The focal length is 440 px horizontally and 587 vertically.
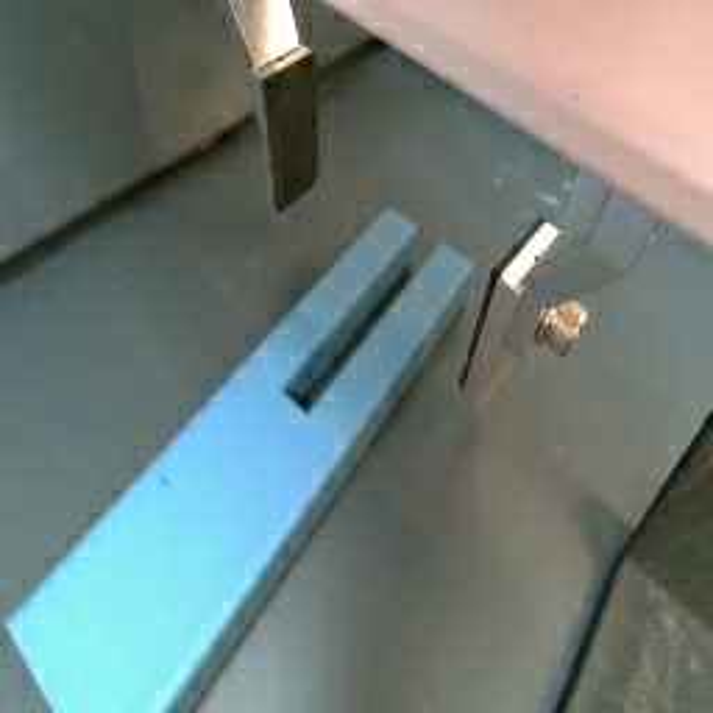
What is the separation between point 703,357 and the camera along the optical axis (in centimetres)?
16.1

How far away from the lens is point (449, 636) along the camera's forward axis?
114 mm

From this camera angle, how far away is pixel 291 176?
0.494 ft

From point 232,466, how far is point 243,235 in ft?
0.301

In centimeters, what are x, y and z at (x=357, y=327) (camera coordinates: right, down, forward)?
(0.3, -0.9, 15.7)

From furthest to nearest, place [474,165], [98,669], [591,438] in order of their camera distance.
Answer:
1. [474,165]
2. [591,438]
3. [98,669]

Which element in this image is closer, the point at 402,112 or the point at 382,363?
the point at 382,363

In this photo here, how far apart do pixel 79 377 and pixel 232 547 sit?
0.082 meters

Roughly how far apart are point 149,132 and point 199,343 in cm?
8.6

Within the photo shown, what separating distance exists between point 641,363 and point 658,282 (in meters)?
0.039

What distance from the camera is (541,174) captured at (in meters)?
0.213

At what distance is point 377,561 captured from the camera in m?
0.123

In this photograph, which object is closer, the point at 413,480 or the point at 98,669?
the point at 98,669

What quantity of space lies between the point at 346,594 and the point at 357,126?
0.178 meters

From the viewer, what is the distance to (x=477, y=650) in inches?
4.43

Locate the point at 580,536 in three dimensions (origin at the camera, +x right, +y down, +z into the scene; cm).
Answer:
(6.8, 3.9, 12.7)

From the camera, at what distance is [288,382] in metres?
0.132

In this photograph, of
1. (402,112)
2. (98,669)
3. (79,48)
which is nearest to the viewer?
(98,669)

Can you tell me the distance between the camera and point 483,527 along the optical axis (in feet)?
0.420

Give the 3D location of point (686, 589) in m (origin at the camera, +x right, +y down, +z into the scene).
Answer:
(0.087, 0.045, 0.112)

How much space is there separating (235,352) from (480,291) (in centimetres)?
9.7

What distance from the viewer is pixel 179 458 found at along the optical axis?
119mm

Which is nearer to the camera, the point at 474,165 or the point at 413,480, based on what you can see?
the point at 413,480
